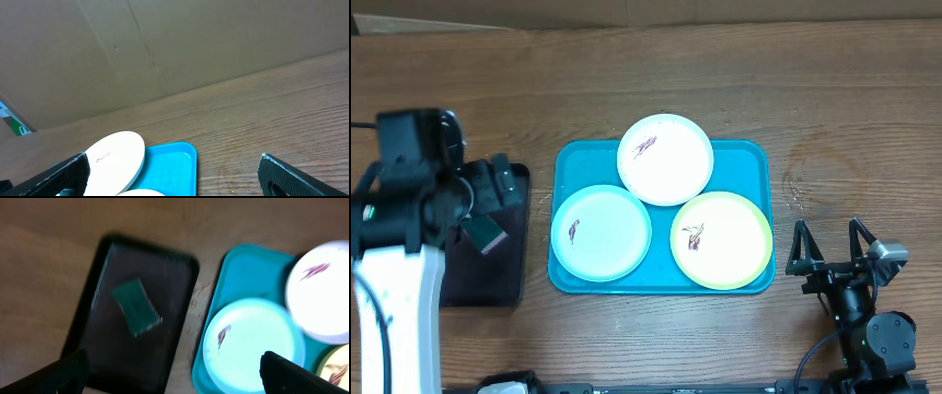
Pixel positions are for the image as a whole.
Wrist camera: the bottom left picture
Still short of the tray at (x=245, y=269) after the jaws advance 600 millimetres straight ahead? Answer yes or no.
no
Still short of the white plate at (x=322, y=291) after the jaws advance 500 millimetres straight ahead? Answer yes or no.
no
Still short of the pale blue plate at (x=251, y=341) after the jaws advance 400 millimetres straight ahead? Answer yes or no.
no
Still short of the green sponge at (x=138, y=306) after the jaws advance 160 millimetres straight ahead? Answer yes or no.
yes
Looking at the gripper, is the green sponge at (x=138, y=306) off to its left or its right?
left
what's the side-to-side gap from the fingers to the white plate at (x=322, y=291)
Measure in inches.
11.3 to the right
